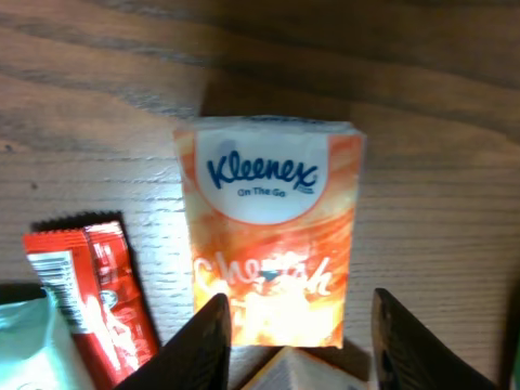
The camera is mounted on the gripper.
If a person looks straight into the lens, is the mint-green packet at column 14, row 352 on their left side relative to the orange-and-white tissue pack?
no
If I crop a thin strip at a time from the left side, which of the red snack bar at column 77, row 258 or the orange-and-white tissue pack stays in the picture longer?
the orange-and-white tissue pack
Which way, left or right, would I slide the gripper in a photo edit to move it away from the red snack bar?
right
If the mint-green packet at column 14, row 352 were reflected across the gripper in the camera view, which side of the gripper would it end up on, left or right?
right
